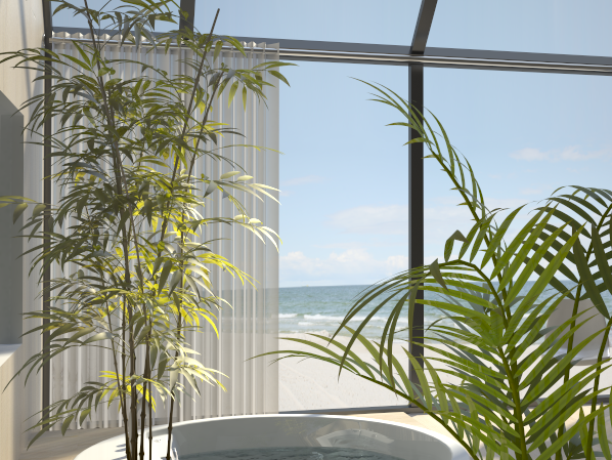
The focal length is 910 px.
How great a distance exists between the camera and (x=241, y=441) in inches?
175

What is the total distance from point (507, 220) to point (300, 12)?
1482 centimetres

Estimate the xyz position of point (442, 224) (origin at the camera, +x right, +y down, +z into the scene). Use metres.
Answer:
(2.39, -0.09, 15.70)

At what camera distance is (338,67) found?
15668 mm

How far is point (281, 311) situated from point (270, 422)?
11092 mm

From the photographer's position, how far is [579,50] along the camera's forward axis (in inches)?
611

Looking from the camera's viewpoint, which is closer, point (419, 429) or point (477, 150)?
point (419, 429)

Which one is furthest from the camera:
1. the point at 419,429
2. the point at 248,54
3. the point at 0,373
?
the point at 248,54

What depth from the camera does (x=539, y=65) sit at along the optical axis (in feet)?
17.4

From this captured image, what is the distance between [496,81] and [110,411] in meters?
12.2

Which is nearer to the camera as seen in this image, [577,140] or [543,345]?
[543,345]

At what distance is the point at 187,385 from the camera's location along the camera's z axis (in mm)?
4952

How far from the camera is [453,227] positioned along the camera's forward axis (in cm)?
1570

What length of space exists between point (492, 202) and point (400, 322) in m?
2.64

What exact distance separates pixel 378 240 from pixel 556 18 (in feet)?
16.4

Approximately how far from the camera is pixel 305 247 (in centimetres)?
1560

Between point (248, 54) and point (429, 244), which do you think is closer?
point (248, 54)

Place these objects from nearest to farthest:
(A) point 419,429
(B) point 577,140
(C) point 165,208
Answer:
(C) point 165,208 → (A) point 419,429 → (B) point 577,140

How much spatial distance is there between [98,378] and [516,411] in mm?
3759

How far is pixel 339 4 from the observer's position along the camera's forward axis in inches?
617

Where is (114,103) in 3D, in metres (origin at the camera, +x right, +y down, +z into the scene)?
(-0.48, -0.32, 2.30)

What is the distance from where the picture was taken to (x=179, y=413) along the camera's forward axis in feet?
16.1

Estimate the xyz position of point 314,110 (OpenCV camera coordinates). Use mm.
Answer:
(156, -2066, 15621)
